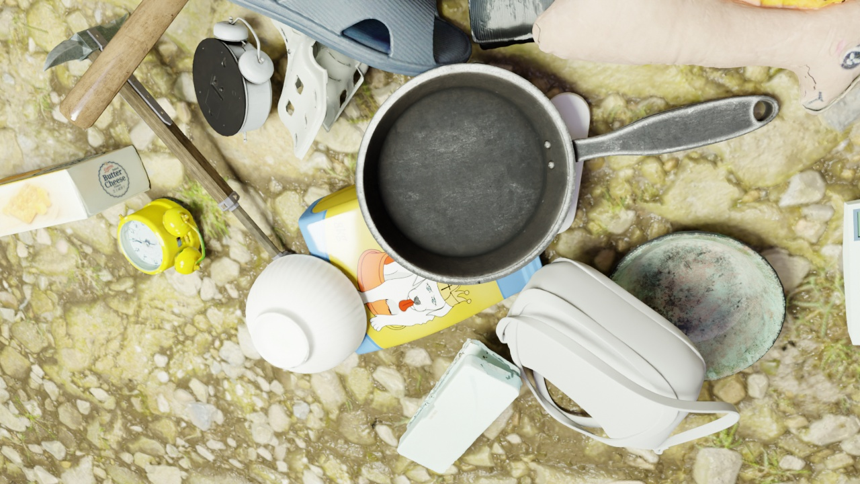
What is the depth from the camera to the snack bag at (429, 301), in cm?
61.6
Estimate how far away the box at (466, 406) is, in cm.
68.8
